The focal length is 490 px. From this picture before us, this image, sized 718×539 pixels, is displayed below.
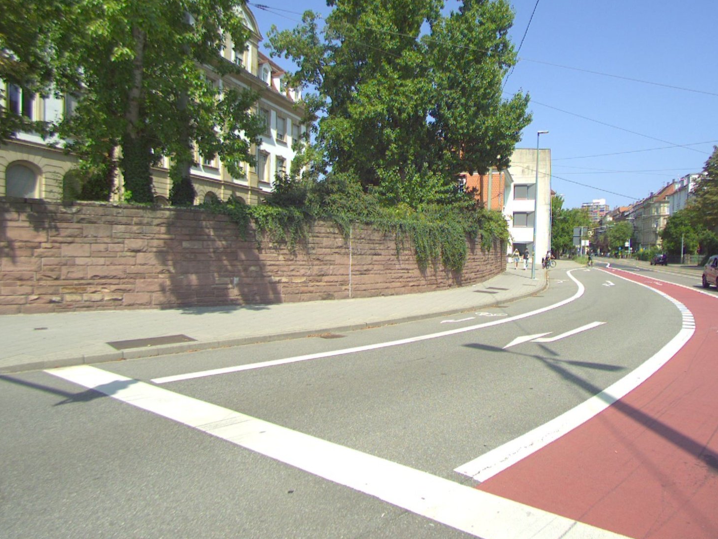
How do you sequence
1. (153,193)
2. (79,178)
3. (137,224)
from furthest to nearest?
1. (79,178)
2. (153,193)
3. (137,224)

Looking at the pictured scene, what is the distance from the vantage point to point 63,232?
1066cm

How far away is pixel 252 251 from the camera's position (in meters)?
12.9

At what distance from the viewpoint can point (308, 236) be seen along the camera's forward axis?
13902 mm

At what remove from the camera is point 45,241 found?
10.5 m

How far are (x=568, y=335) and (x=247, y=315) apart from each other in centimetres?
667

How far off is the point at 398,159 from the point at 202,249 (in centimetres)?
1555

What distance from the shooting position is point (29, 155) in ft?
84.1

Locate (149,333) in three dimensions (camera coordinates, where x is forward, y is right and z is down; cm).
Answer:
(876, -368, 106)

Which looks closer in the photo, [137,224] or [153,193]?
[137,224]

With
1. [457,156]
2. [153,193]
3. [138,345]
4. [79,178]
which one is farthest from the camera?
[457,156]

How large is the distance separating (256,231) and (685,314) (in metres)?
11.4

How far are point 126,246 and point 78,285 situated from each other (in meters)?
1.24

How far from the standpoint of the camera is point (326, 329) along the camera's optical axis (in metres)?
10.0

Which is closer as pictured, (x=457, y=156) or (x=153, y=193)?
(x=153, y=193)

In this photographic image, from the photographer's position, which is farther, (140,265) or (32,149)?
(32,149)

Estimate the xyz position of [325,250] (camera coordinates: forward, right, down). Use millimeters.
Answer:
(14336, -973, -530)

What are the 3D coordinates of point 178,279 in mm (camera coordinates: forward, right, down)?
(11934, -4316, 213)

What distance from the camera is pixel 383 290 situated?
16079 mm

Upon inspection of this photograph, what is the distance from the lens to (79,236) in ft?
35.5

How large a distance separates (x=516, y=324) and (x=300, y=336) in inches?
194

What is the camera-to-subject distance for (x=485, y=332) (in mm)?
9863

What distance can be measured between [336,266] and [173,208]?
16.0 feet
